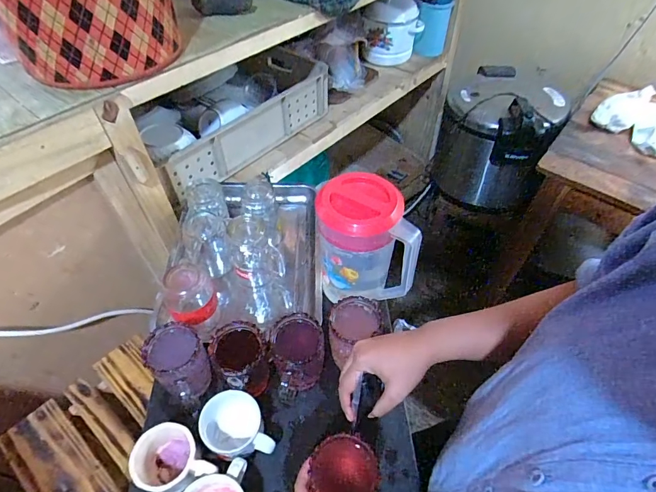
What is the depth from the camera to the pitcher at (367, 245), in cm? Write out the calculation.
Opposite edges: (370, 172), (370, 299)
True size across the line of sight: about 20.7 cm
Size in pixels = 299 - 172 = 127 px
Focal length: about 400 px
Depth = focal length * true size / size in pixels = 400 * 20.7 / 127 = 65.2 cm
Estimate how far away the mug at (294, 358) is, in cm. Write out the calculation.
Opposite edges: (292, 313), (305, 390)
True size across the line of sight: about 11.6 cm
Size in pixels = sqrt((305 - 292)^2 + (390 - 313)^2) = 78 px
Depth = focal length * true size / size in pixels = 400 * 11.6 / 78 = 59.5 cm
